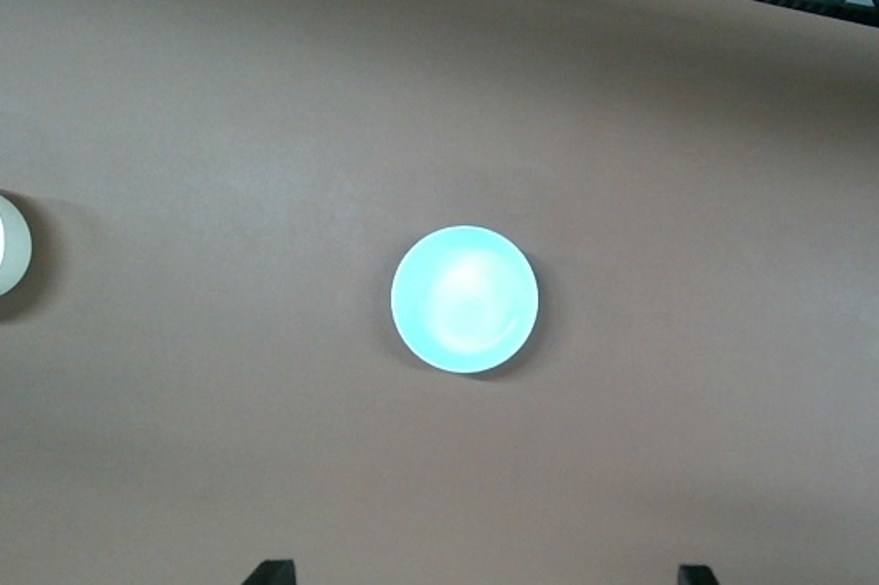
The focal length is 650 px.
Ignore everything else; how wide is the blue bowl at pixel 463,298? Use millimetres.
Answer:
124 millimetres
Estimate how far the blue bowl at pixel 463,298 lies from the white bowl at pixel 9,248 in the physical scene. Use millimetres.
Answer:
385 millimetres
